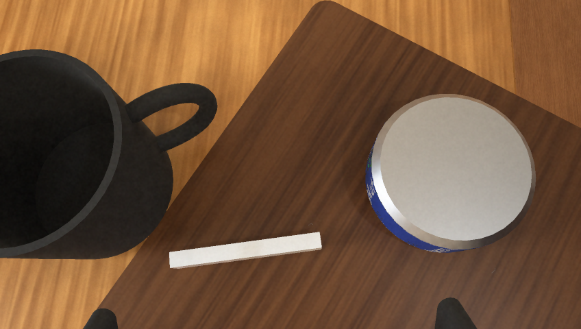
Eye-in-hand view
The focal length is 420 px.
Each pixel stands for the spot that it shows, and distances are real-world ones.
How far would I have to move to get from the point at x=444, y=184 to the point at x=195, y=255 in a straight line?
About 13.8 cm.
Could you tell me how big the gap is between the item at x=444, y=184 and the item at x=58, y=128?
About 8.8 cm.
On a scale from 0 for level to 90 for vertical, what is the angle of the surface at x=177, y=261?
About 0°.
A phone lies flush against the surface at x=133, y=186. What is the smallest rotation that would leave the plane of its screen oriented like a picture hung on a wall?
About 2°.
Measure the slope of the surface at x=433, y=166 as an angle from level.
About 0°.
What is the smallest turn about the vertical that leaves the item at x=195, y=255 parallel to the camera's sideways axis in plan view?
About 7°.
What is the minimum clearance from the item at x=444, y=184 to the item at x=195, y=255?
About 3.5 cm.
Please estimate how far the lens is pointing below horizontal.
About 74°.
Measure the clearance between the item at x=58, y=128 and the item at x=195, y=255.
About 2.0 cm.
